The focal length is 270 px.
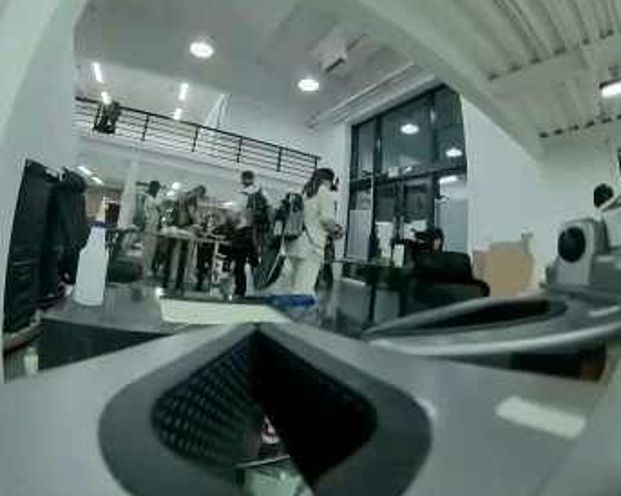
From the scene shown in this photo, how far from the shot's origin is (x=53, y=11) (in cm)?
45.0

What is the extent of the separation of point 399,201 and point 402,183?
0.398 meters

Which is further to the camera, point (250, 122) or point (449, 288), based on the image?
point (250, 122)

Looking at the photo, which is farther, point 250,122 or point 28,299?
point 250,122

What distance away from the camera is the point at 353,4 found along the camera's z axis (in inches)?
50.04

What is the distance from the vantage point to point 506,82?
2.086m

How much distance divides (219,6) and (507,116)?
5.226 metres

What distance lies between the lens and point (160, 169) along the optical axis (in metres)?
5.224

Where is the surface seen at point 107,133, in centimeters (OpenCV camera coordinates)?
(-450.8, -245.8, 467.9)

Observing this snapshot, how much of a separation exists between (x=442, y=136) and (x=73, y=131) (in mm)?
6521

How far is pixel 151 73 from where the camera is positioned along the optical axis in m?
4.830

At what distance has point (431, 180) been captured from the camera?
5144 millimetres

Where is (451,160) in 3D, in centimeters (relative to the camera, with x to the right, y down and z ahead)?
(270.0, -154.4, 480.7)

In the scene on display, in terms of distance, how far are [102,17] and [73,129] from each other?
12.052ft

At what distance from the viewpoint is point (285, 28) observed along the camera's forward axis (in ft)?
14.661

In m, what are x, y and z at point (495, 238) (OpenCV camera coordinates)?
(2.828, -0.060, 3.948)

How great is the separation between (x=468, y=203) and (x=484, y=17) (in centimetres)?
362.1

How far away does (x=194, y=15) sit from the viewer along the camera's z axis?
3.926 m

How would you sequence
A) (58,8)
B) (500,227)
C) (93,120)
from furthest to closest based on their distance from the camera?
(93,120) > (500,227) > (58,8)

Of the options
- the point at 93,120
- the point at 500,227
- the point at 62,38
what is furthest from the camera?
the point at 93,120

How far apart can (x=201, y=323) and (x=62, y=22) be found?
3.957ft

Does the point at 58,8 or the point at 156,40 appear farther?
the point at 156,40

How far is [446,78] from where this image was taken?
1959 mm
